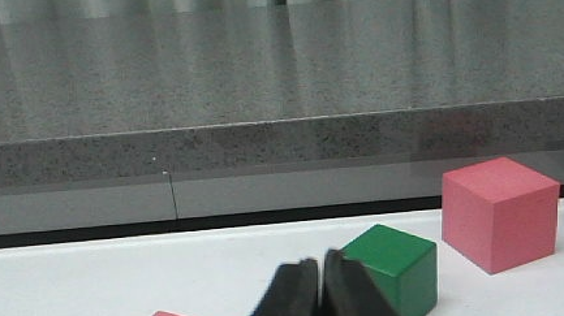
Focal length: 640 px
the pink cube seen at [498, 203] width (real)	3.3 in
